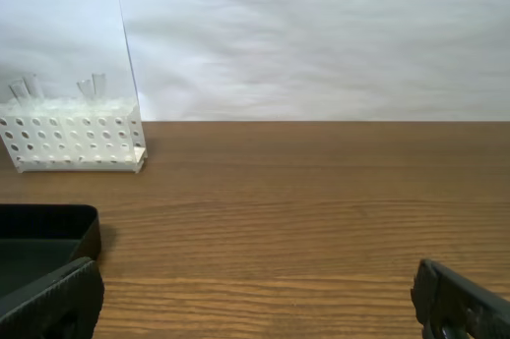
<question>Pushing the rack @ (x=68, y=138) leftward: does that bring it nearer the image centre?</question>
<answer>no</answer>
<question>Which way should the gripper drift, left or right, to bump into the rack @ (x=68, y=138)?</question>
<answer>left</answer>
<question>If I push the tray @ (x=16, y=218) from its left side, will it move away from the centre or toward the centre of the photo?</question>
<answer>toward the centre</answer>
